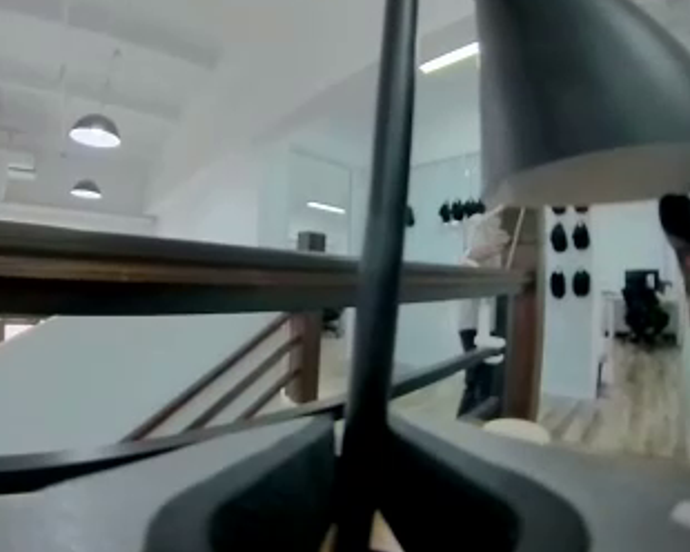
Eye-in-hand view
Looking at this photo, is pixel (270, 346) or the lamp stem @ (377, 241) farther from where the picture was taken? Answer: Pixel (270, 346).
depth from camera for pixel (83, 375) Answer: 1.35m.
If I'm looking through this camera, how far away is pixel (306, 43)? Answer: 2.21m.
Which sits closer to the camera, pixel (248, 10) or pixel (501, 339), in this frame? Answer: Pixel (501, 339).
